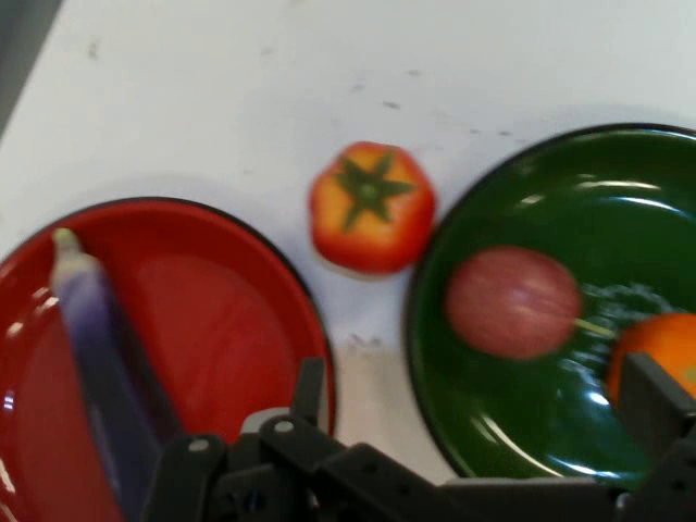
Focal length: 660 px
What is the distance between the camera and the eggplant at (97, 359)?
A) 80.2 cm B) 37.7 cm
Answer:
B) 37.7 cm
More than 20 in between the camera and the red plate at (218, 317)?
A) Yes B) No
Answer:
B) No
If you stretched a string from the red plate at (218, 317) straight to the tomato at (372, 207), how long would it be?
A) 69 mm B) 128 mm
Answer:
B) 128 mm
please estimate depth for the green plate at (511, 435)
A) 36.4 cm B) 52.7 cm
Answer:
A) 36.4 cm
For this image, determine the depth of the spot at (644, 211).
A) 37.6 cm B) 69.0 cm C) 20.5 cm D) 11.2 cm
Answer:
A) 37.6 cm
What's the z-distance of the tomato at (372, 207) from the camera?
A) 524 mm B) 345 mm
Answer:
B) 345 mm
